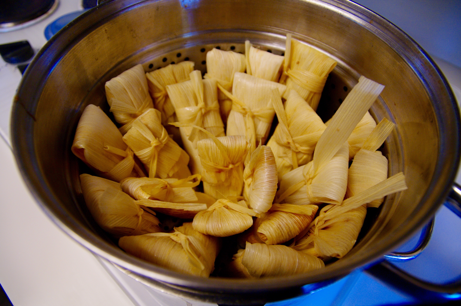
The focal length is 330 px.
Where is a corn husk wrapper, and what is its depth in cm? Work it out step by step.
Pixel: (346, 220)
Endpoints: (295, 249), (402, 173)
Apparent size = √((402 − 295)² + (249 − 173)²) = 131 px
Actual size ≈ 10.5 cm
Depth = focal length × actual size ÷ apparent size = 330 × 10.5 ÷ 131 = 26.5 cm
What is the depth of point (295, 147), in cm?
32.4
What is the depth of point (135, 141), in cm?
31.3
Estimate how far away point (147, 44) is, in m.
0.355
